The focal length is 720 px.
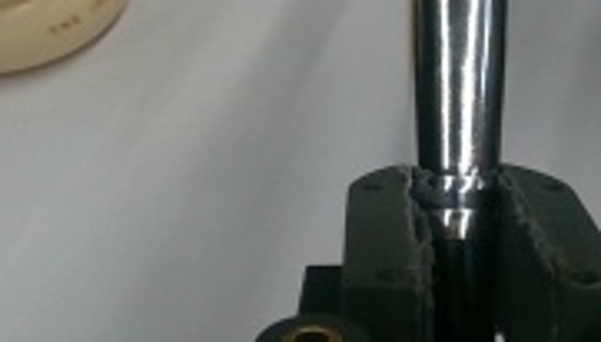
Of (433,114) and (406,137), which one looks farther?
(406,137)

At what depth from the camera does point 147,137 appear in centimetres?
27.8

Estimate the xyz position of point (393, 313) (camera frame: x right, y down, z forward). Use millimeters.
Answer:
(10, 15, 73)

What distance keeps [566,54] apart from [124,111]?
7.09 inches

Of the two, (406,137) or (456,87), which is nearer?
(456,87)

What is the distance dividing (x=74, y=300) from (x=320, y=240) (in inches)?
3.20

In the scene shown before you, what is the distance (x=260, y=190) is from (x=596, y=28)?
16.3 cm

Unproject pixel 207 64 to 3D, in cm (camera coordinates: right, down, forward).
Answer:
(-3.6, -4.3, 29.8)

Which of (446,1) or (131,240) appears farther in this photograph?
(131,240)

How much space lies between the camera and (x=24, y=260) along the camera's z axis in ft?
0.823

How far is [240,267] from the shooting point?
0.802 feet

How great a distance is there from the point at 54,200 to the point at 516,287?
0.213 metres

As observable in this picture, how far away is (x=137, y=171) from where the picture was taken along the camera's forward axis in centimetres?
26.9

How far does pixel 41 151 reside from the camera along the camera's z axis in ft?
0.907

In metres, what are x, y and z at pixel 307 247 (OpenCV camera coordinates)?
(0.003, 0.026, 0.248)

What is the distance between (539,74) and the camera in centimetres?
28.8

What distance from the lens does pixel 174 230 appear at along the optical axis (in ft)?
0.834

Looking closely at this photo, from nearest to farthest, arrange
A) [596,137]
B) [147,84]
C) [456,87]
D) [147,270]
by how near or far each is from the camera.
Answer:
[456,87] < [147,270] < [596,137] < [147,84]

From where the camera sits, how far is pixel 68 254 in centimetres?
25.1

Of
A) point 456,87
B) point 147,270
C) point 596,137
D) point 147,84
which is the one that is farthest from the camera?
point 147,84

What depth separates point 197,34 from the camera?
308mm

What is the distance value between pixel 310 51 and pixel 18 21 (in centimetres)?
10.9

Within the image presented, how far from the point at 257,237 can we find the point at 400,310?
7.10 inches
